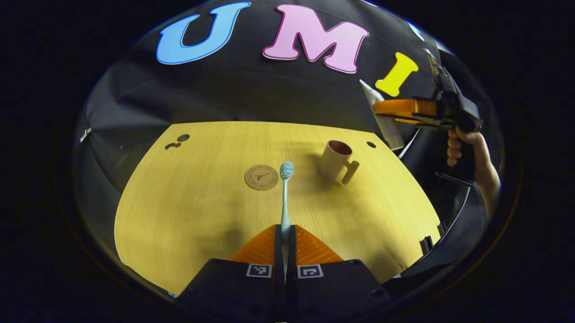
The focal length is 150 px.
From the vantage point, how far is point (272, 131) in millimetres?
589

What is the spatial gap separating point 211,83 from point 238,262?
559 millimetres

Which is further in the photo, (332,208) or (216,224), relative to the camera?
(332,208)

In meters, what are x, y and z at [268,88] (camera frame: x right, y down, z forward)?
(-0.068, -0.316, 0.458)

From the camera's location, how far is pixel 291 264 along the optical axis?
2.60 inches

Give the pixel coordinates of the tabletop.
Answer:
(188, 211)

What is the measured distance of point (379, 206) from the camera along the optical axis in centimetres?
35.5

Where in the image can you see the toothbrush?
(285, 197)

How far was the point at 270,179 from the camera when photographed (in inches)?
15.09

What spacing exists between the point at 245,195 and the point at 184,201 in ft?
0.528

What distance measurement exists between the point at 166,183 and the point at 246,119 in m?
0.433

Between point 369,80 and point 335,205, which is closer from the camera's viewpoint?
point 335,205

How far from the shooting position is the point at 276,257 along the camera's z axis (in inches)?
2.89

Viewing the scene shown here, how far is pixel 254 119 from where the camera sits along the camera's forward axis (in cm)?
59.1

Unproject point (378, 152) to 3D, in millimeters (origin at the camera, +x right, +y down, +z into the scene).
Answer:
(470, -68, 632)

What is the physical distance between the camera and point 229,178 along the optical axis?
36.4 centimetres

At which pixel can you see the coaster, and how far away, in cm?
(262, 176), 38.6 cm

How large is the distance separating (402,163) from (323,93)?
1.954 ft

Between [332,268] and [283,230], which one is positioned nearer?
[332,268]

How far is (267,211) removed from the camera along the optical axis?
0.310 m
